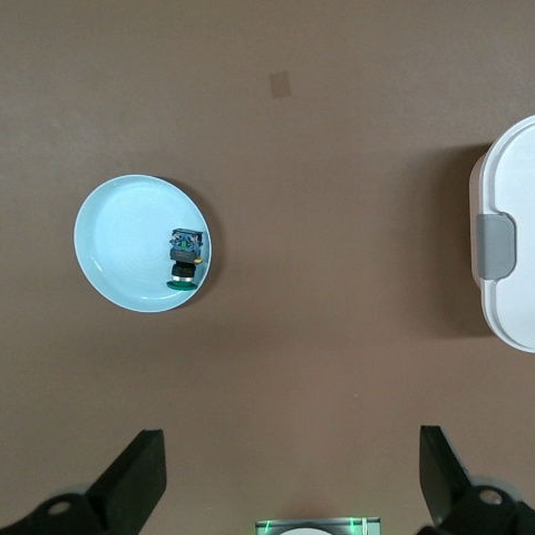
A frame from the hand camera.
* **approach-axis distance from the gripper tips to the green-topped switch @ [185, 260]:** 15.8 inches
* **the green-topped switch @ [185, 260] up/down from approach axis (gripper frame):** up by 1.7 inches
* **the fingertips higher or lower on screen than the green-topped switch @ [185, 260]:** lower
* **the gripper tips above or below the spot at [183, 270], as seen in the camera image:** below
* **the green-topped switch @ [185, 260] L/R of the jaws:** left
